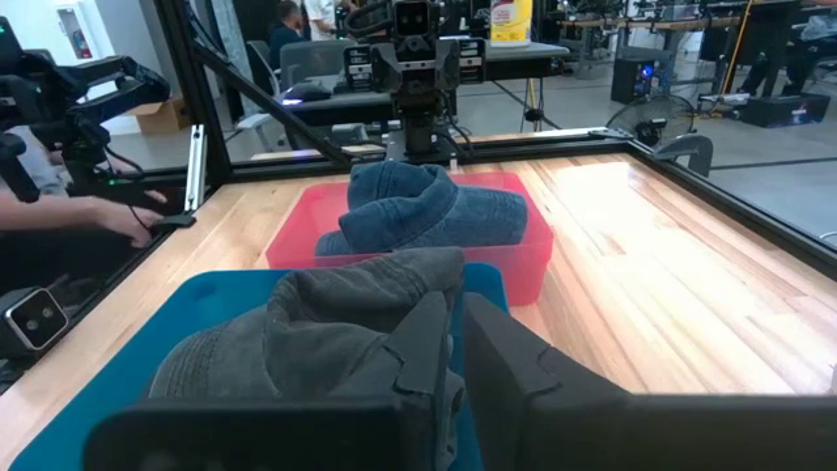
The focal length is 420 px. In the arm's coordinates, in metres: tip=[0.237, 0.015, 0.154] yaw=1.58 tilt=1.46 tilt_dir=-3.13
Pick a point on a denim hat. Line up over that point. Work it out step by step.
Denim hat: pixel (419, 208)
Spot straight below the gripper: below the picture
Error right in the picture ≈ -0.013 m
Error up in the picture ≈ 0.273 m
Picture right, in the arm's axes = (cos(yaw), sin(yaw)) = (cos(1.58), sin(1.58)) = (-0.009, 1.000)
Picture up, in the arm's axes = (-sin(yaw), cos(yaw)) = (-1.000, -0.009)
Move = error right * picture right + error up * picture up = -0.013 * (-0.009, 1.000) + 0.273 * (-1.000, -0.009) = (-0.273, -0.015) m
Goal = tip + move = (0.237, 0.015) + (-0.273, -0.015) = (-0.036, 0.000) m
Distance to move = sqrt((-0.273)^2 + (-0.015)^2) = 0.273 m
Lined up already (within 0.02 m)? 0.273 >= 0.02, so no
